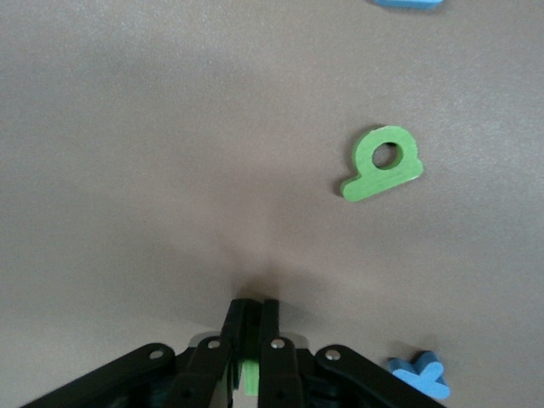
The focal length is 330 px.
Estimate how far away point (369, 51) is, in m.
0.12
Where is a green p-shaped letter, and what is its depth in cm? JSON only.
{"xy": [372, 180], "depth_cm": 13.0}
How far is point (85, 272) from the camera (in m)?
0.16
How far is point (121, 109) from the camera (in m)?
0.13
